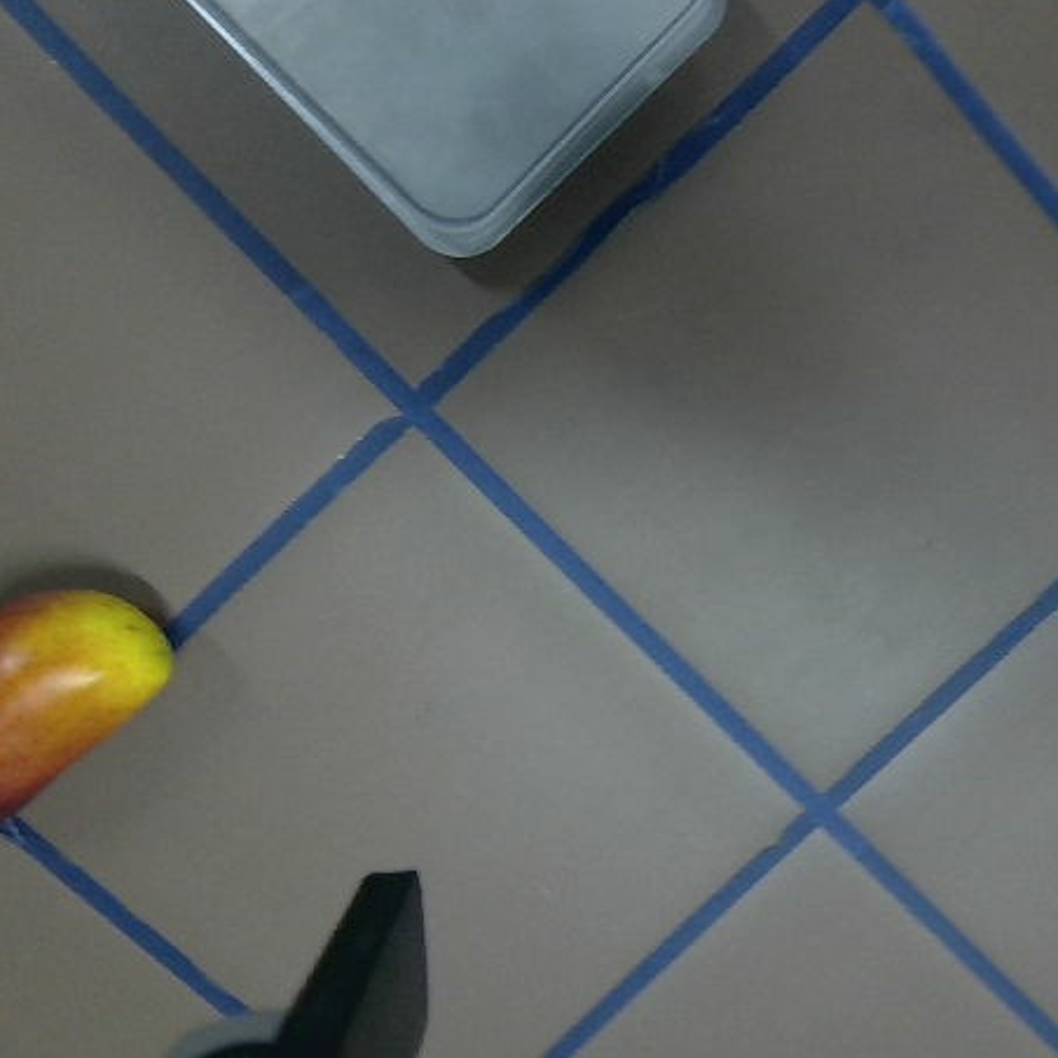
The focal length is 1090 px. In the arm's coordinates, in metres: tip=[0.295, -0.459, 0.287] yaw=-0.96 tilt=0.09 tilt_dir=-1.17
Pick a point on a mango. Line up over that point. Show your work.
Mango: pixel (55, 670)
Spot straight below the gripper: (638, 551)
Offset right in the image ≈ -0.211 m
Offset up in the image ≈ -0.027 m
Image right, in the arm's axes = (cos(yaw), sin(yaw)) = (cos(-0.96), sin(-0.96)) = (0.574, -0.819)
Image up, in the arm's axes = (-sin(yaw), cos(yaw)) = (0.819, 0.574)
Move = offset right · image right + offset up · image up = -0.211 · (0.574, -0.819) + (-0.027) · (0.819, 0.574) = (-0.143, 0.157) m
New position = tip + move = (0.295, -0.459) + (-0.143, 0.157) = (0.152, -0.302) m
Distance to move = √((-0.143)² + 0.157²) = 0.212 m
Lined up before moving (within 0.02 m)? 0.212 ≥ 0.02, so no
